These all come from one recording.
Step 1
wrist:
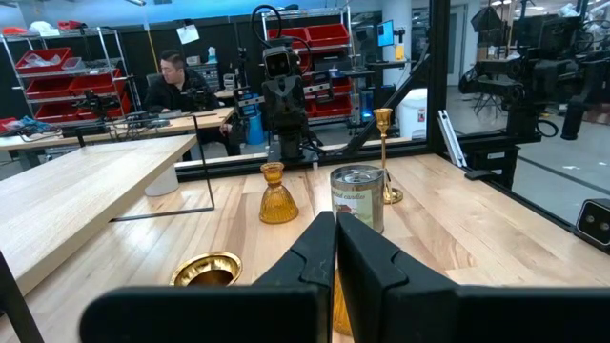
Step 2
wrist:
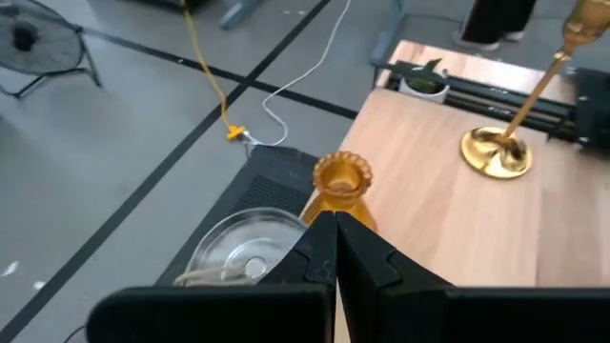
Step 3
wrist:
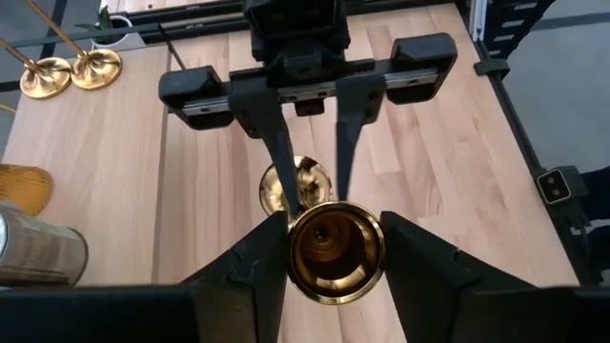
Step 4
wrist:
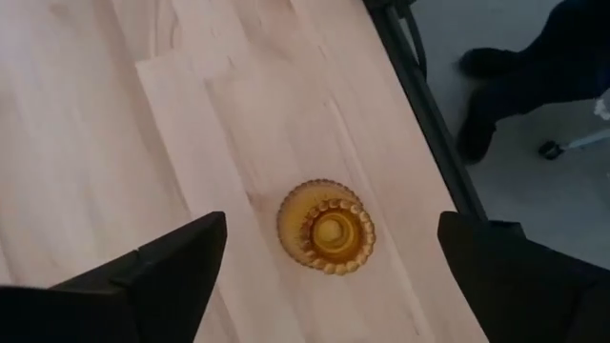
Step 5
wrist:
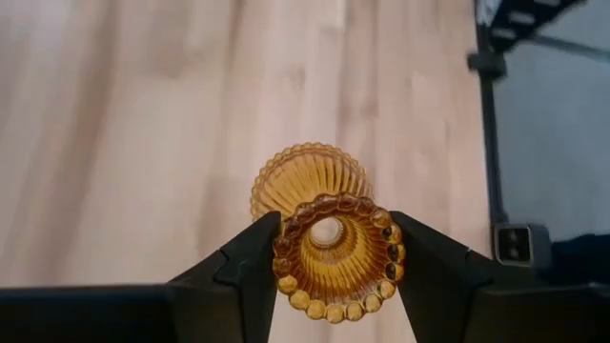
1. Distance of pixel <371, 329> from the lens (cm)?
~32.2 cm
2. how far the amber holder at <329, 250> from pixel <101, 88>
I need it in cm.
~33.6 cm
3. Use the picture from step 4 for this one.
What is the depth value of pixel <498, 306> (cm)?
~7.9 cm
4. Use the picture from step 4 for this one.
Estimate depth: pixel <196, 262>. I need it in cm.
~8.4 cm
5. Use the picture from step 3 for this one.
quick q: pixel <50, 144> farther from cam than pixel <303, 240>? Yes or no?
yes
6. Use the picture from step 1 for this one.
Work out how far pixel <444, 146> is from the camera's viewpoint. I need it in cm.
~76.4 cm
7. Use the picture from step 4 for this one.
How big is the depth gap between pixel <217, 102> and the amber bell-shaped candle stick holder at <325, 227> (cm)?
~9.0 cm
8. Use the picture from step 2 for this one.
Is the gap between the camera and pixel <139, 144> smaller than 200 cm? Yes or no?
yes
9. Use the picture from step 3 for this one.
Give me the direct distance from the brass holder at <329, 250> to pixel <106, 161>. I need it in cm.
~35.9 cm
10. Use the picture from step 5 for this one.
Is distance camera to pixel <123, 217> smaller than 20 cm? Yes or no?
no
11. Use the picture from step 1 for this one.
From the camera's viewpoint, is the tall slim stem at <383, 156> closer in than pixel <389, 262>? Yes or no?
no
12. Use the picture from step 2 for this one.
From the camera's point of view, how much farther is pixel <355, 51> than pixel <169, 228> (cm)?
~73.7 cm
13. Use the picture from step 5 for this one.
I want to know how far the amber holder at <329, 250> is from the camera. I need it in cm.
~10.3 cm
